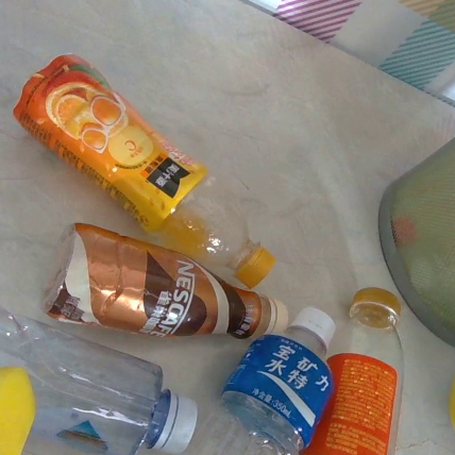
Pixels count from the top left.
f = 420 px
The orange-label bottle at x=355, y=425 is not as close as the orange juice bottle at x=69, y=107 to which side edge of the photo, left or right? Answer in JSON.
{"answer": "left"}
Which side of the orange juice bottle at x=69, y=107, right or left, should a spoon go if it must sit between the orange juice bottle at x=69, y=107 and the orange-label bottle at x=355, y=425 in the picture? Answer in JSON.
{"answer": "right"}
